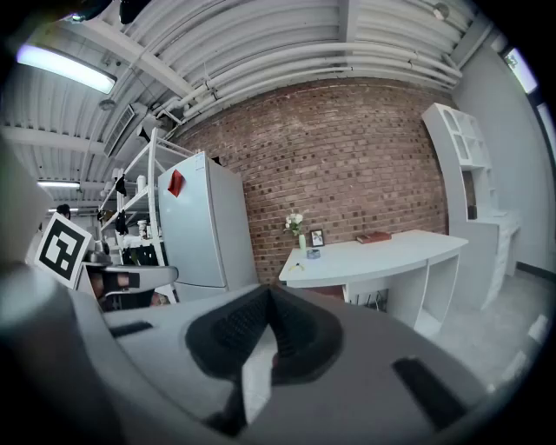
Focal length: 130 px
- Given 0.4 meters, is the point at <194, 205> nearer the camera than that?
- No
- What is the distance between the camera and the point at <325, 177>?
- ~1.106 meters
- What's the z-distance of the point at <303, 122> from the camera?
- ~1.106 meters
- What depth does the camera see the point at <332, 137> at?
- ~1.065 meters
- Depth estimate for the point at <322, 110>, please.
- ~1.058 meters
- i need the depth for the point at <297, 235>
- ~1.185 meters
- Measure the straight-line distance from the point at <297, 235> to the point at <332, 137>.
- ~0.999 meters
- Let me know the depth of the point at <254, 273>.
- ~1.161 meters
